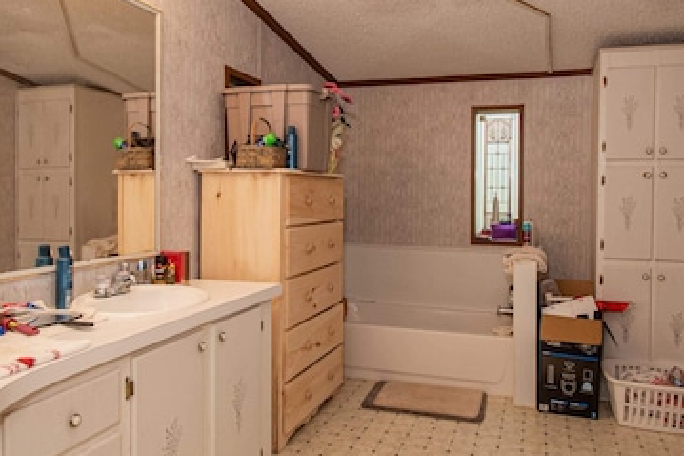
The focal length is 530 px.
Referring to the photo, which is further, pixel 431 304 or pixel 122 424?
pixel 431 304

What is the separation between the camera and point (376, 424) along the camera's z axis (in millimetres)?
2930

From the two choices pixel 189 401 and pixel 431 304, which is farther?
pixel 431 304

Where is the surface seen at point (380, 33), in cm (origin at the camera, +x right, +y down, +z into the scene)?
(27, -130, 346)

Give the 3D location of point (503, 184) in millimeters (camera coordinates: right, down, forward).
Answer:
(1323, -359, 4134)

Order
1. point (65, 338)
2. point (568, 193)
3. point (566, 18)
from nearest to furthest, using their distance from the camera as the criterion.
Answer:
point (65, 338), point (566, 18), point (568, 193)

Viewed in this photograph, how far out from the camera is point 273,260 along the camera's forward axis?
258 cm

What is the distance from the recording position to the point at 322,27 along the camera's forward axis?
3.42 metres

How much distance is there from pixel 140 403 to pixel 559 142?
341 centimetres

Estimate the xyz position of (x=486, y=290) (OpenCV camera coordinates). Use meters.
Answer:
(1.14, 0.48, 4.03)

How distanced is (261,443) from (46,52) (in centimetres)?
176

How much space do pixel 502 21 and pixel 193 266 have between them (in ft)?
7.54

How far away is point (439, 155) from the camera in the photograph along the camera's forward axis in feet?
14.0

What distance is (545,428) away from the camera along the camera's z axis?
9.32ft

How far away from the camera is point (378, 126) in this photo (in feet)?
14.5

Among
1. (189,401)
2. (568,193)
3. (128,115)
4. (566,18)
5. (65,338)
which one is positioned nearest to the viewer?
(65,338)

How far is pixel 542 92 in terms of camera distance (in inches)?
154

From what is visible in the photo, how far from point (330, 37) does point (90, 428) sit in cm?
284

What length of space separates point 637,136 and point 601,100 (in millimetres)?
316

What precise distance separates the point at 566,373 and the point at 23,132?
2834mm

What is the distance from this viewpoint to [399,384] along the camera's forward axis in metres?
3.44

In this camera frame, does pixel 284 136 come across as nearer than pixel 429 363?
Yes

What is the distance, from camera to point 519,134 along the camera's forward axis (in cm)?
404
